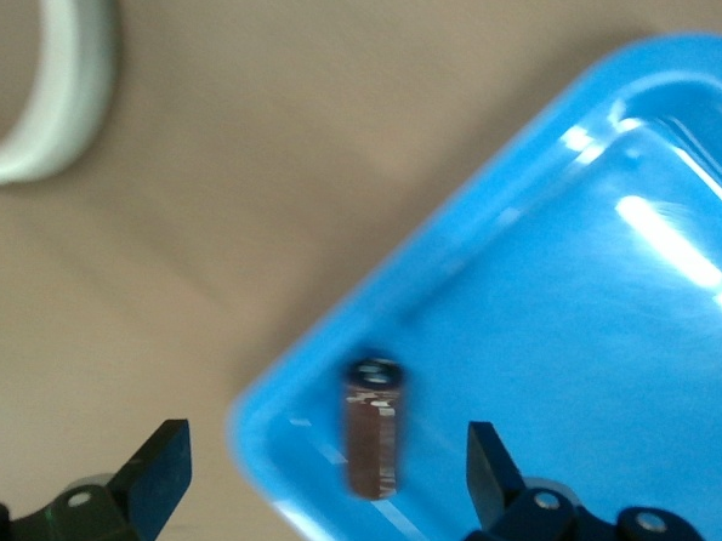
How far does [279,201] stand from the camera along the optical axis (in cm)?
22.2

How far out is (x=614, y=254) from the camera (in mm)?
188

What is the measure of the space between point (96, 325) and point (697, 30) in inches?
12.41

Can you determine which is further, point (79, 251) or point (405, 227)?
point (79, 251)

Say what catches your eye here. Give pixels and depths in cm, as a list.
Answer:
- capacitor (373, 428): 19.8 cm

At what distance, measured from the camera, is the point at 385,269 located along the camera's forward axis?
185mm

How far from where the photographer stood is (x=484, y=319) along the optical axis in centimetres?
21.0

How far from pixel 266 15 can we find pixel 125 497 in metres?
0.19

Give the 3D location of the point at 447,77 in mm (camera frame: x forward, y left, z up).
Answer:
(188, -35, 78)

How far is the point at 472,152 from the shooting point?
0.636ft

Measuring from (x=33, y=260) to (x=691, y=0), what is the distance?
335 mm

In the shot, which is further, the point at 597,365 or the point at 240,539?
the point at 240,539

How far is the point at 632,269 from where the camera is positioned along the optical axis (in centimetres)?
18.8

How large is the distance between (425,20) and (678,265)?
139mm

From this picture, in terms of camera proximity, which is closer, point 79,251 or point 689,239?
point 689,239

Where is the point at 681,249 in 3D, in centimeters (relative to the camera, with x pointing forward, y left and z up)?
(18.2, -12.5, 0.8)

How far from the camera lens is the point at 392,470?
0.671 ft

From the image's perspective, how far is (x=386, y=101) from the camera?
0.20m
